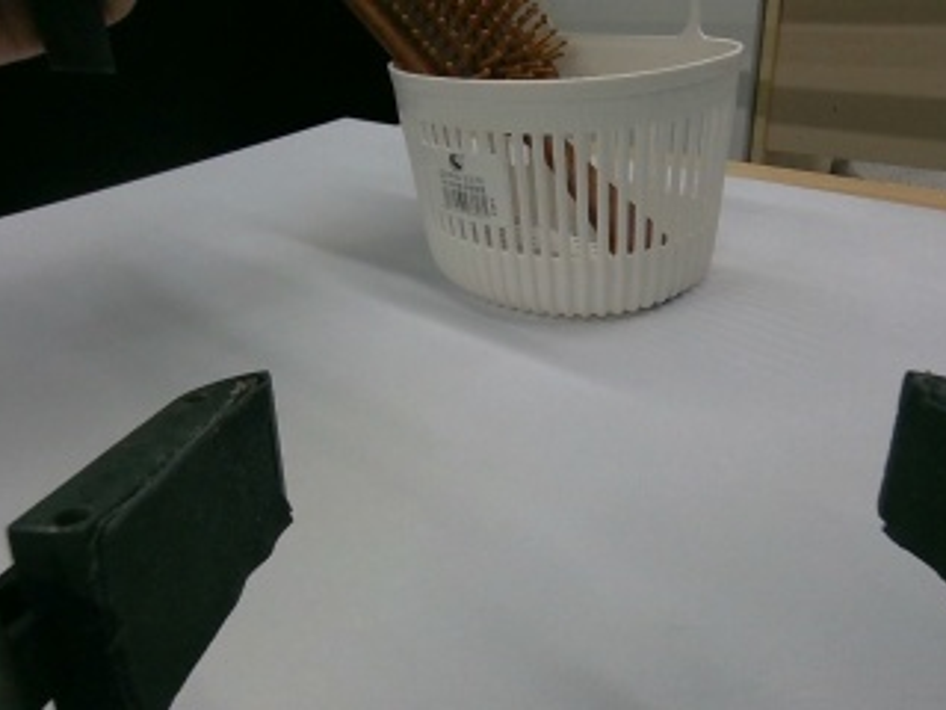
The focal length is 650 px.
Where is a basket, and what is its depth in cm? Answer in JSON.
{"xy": [569, 167], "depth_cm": 24.5}
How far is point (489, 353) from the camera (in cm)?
26.9
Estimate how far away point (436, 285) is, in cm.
32.6
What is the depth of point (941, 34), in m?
1.13
